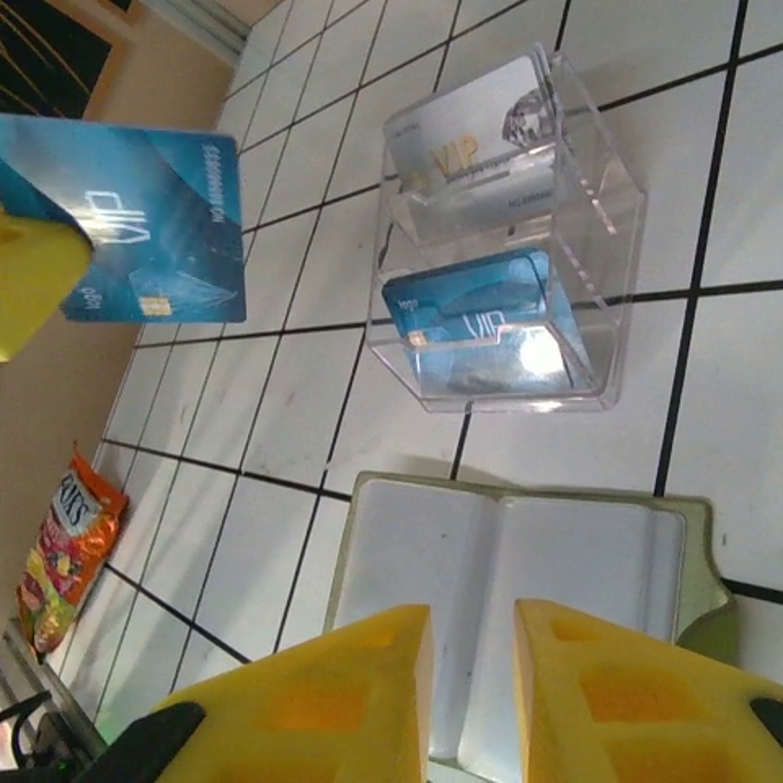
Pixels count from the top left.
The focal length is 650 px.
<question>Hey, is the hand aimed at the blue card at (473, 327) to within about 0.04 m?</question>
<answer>Yes</answer>
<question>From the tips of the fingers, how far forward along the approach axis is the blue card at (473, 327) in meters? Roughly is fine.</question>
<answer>0.18</answer>
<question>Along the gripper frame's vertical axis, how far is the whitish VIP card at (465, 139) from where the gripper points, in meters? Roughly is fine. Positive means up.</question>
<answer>0.05</answer>
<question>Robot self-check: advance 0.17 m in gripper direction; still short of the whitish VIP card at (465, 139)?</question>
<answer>Yes</answer>
